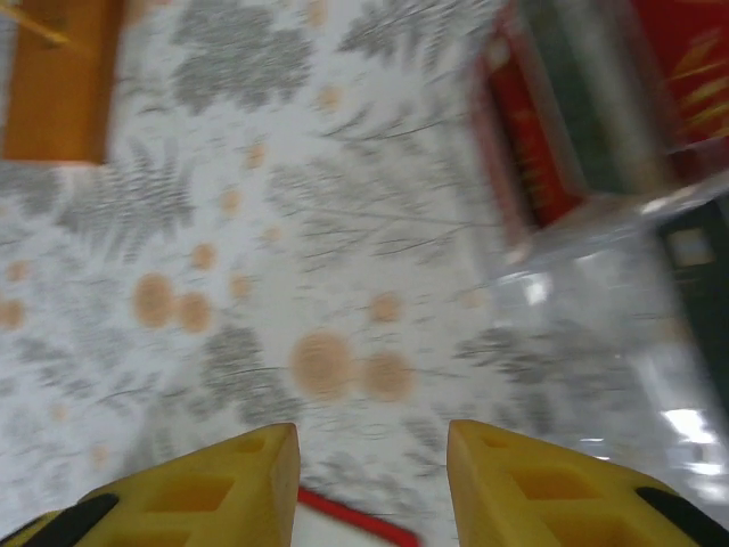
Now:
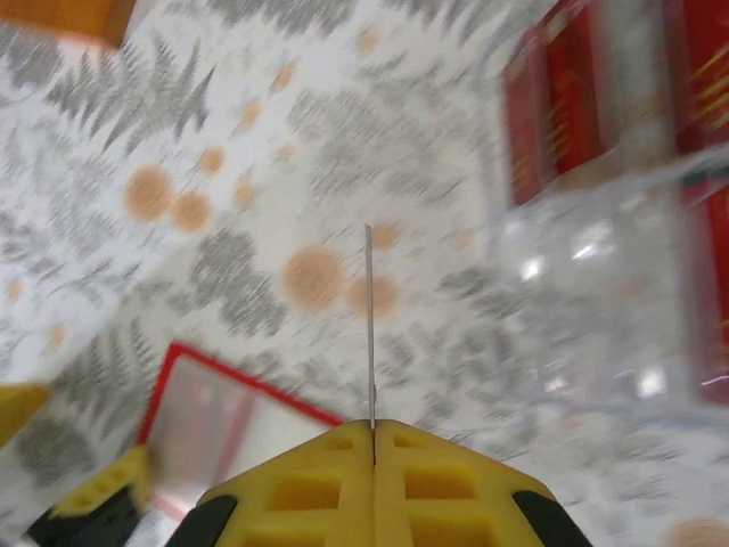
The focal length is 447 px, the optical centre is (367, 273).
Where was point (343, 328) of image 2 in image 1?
[361, 417]
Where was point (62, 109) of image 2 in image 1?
[67, 233]
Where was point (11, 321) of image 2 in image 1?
[61, 445]
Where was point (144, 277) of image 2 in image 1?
[163, 385]
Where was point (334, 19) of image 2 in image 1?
[292, 86]
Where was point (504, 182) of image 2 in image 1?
[504, 227]
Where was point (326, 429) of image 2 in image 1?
[364, 530]
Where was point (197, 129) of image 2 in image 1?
[185, 227]
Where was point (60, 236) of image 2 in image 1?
[86, 354]
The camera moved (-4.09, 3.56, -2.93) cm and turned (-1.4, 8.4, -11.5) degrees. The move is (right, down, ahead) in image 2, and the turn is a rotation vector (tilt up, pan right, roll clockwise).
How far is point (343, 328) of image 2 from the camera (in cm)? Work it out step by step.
Same point in image 1: (361, 417)
Lens distortion: small
Without the rotation = (361, 417) rotated by (1.4, -8.4, 11.5) degrees = (268, 397)
Disparity in x = 268 - 343 = -75 px
Pixels from centre = 268 - 367 = -99 px
Depth = (focal length * move right - pixels from centre * move ahead) / disparity = (447 * (-4.09) - (-99) * (-2.93)) / (-75) = (-1828.23 - 290.07) / (-75) = -2118.3 / (-75) = 28.2 cm
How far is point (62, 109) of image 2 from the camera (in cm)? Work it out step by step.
Same point in image 1: (67, 233)
Lens distortion: small
Without the rotation = (67, 233) rotated by (1.4, -8.4, 11.5) degrees = (-23, 143)
Disparity in x = -23 - 62 = -85 px
Pixels from centre = -23 - 367 = -390 px
Depth = (focal length * move right - pixels from centre * move ahead) / disparity = (447 * (-4.09) - (-390) * (-2.93)) / (-85) = (-1828.23 - 1142.7) / (-85) = -2970.93 / (-85) = 35.0 cm
